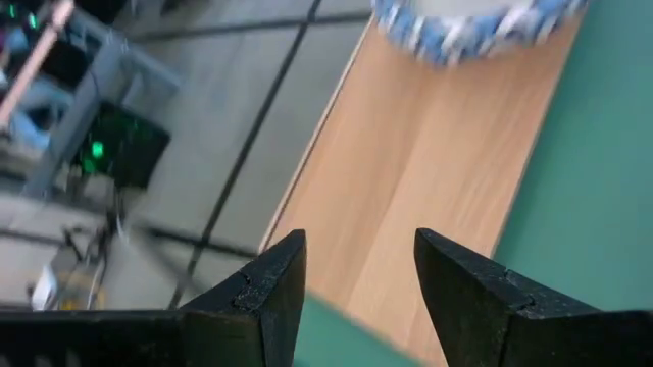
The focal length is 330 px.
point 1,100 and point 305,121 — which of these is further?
point 1,100

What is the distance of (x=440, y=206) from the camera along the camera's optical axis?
258 mm

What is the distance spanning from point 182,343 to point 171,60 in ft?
10.86

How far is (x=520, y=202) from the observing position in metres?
0.27

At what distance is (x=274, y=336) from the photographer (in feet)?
0.23

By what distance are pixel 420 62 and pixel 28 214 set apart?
10.400 feet

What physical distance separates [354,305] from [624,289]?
0.613 ft

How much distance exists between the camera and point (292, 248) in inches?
3.50

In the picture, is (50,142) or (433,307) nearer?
(433,307)

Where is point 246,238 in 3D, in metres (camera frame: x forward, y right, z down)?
(1.633, -0.412, 0.255)

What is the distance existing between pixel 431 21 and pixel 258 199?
4.973ft

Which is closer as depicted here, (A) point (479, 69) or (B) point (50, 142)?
(A) point (479, 69)

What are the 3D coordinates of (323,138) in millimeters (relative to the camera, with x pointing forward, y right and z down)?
(350, -6, -51)

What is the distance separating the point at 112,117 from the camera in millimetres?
2169

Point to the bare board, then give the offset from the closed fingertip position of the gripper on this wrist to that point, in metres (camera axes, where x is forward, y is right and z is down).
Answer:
[429, 174], offset (0.163, 0.072, -0.029)

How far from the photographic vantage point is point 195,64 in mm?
2574

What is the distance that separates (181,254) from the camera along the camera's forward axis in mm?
1876

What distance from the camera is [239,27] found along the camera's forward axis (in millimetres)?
2400
